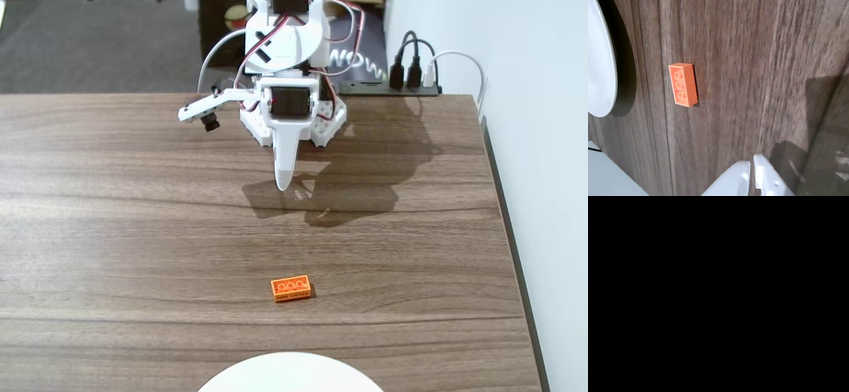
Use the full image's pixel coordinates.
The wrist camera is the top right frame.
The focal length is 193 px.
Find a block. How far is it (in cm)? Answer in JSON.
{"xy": [682, 84], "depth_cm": 16.0}
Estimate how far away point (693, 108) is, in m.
0.181
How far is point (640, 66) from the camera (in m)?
0.213
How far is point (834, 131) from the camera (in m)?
0.111
